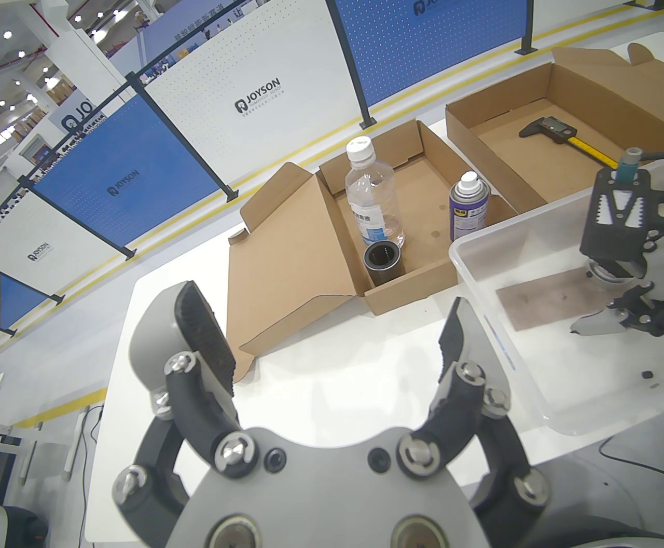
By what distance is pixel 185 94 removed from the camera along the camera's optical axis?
1833 millimetres

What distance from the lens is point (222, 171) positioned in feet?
7.783

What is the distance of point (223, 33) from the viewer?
1.591m

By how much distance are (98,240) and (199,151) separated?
5.990 ft

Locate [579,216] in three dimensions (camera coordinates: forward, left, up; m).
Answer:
(0.259, -0.283, 0.078)

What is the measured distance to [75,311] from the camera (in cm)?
284.6

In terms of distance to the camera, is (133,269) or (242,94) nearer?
(242,94)

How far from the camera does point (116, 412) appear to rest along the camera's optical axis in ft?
1.579

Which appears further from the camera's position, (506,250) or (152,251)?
(152,251)

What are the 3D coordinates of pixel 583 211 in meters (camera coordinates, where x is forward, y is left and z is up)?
(0.254, -0.284, 0.082)

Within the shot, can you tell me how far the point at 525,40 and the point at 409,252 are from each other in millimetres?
2881

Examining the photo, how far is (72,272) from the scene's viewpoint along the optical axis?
122.33 inches

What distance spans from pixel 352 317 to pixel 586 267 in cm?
30.7

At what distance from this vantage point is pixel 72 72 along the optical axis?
1774 millimetres

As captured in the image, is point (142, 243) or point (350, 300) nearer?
point (350, 300)

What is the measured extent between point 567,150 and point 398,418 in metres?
0.496

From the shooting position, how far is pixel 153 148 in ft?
6.831
